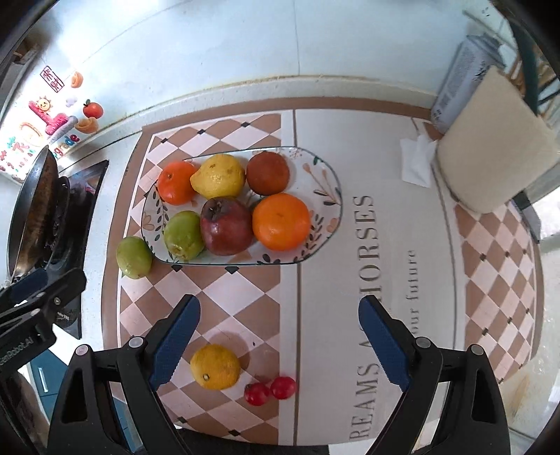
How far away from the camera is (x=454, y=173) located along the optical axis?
243 mm

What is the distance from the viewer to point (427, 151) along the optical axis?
0.263 m

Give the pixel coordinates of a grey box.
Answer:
(461, 76)

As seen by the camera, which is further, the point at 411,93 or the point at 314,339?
the point at 411,93

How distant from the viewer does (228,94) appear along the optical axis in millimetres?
328

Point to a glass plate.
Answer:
(328,196)

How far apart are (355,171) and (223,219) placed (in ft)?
0.656

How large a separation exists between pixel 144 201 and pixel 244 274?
22.5 cm

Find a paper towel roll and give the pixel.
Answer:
(496, 153)

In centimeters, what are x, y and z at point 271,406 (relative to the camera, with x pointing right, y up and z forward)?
(-1.0, -21.9, 21.8)

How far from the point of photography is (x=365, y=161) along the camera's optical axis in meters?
0.293

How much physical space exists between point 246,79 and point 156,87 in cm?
17.8

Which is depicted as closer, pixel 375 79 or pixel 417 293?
pixel 417 293

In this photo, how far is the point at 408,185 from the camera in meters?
0.276

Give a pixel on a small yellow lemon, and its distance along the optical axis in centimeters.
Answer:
(214,367), 19.3 centimeters

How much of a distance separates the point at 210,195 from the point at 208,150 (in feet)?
0.442

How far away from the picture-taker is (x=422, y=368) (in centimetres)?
5.3

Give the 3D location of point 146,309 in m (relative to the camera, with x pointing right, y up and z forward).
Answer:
(-0.201, -0.109, 0.269)

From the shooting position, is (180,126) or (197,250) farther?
(180,126)

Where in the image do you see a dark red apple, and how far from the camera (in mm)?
(227, 225), 217 mm

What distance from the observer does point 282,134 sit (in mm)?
322

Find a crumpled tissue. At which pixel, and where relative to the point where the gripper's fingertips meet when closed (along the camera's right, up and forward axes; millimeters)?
(417, 159), offset (209, 156, 134)

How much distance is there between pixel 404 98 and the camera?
0.307 metres
